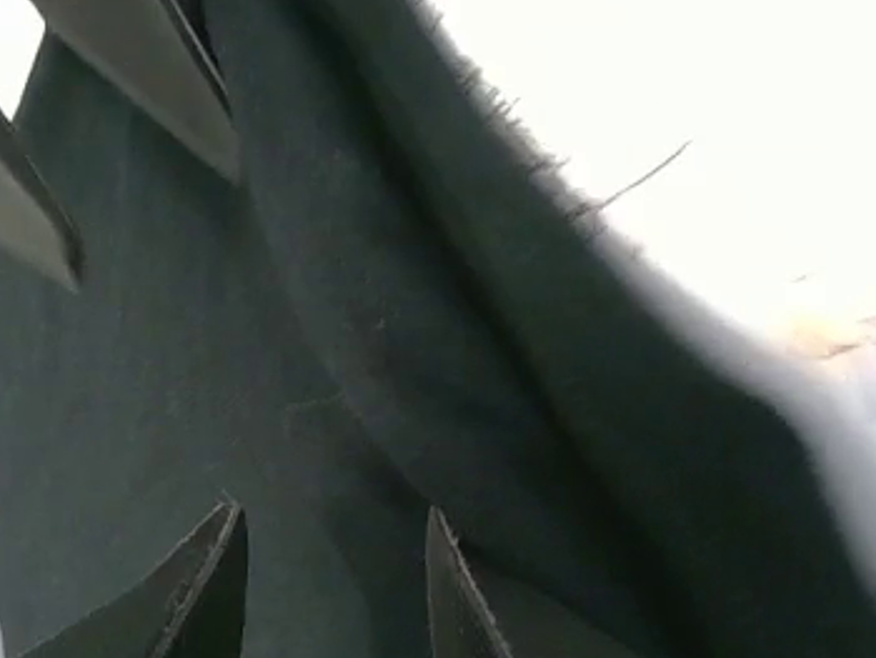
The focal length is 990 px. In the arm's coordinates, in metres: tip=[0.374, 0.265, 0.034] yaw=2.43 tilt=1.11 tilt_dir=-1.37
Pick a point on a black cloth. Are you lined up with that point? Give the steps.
Black cloth: pixel (359, 336)
Where the gripper would land if it went straight down: (379, 512)
Gap right in the picture: about -0.001 m
Gap up in the picture: about 0.028 m
Picture right, in the arm's axes = (cos(yaw), sin(yaw)) = (cos(2.43), sin(2.43)) = (-0.757, 0.653)
Picture up, in the arm's axes = (-sin(yaw), cos(yaw)) = (-0.653, -0.757)
Move = gap right * picture right + gap up * picture up = -0.001 * (-0.757, 0.653) + 0.028 * (-0.653, -0.757) = (-0.018, -0.022) m
Goal = tip + move = (0.374, 0.265) + (-0.018, -0.022) = (0.356, 0.243) m
Length of the move = sqrt((-0.018)^2 + (-0.022)^2) = 0.028 m
Lined up (within 0.02 m)? 0.028 >= 0.02, so no
